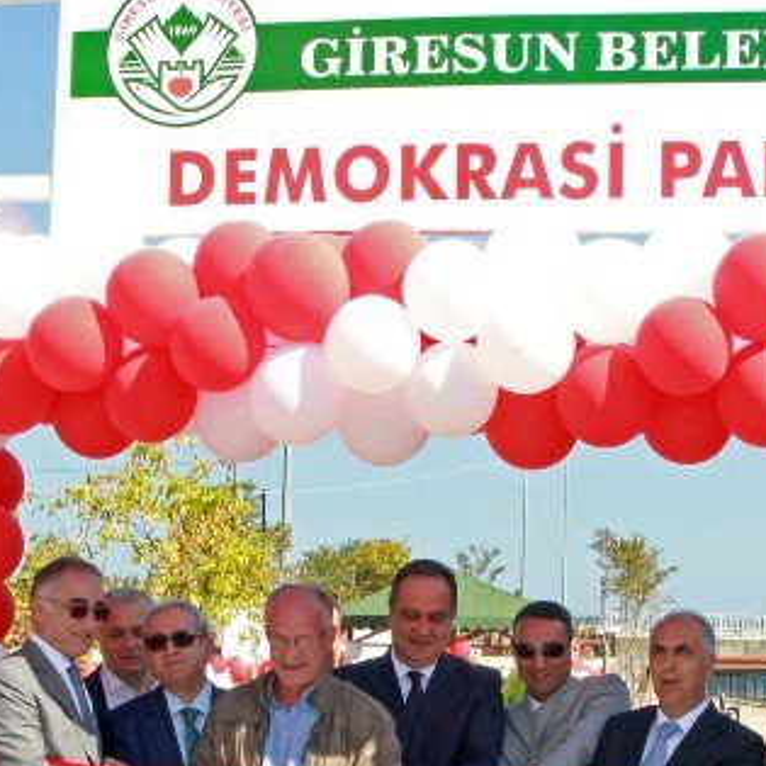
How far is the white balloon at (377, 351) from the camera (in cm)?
513.3
